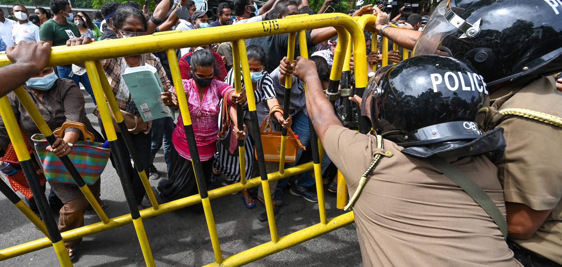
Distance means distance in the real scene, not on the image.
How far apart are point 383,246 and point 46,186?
3707 millimetres

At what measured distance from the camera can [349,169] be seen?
1188 mm

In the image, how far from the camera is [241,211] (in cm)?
288

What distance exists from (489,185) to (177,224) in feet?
8.06

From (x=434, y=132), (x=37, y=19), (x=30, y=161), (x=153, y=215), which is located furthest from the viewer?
(x=37, y=19)

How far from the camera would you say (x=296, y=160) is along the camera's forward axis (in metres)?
2.71

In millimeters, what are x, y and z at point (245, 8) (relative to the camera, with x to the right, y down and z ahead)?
(-653, -2292, 5234)

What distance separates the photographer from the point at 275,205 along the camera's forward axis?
2977mm

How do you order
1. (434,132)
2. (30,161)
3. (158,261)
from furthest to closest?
(158,261), (30,161), (434,132)

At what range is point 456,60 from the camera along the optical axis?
1.16 metres

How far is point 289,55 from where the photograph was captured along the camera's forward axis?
1658 mm

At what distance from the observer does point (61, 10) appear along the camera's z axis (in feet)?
14.5

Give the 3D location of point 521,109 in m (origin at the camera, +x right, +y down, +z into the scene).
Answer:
(0.92, -0.09, 1.09)

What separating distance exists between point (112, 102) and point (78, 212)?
1.34 metres

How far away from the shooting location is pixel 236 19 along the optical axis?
460cm

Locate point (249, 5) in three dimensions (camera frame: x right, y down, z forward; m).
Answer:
(-0.61, -2.48, 5.52)

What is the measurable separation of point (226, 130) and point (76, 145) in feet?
3.38

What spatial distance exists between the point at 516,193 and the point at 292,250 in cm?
166

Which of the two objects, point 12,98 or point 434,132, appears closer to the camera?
point 434,132

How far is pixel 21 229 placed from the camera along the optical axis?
2.64 metres

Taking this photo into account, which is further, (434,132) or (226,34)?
(226,34)

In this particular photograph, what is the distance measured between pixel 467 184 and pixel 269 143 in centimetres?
136

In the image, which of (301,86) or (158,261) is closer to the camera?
(158,261)
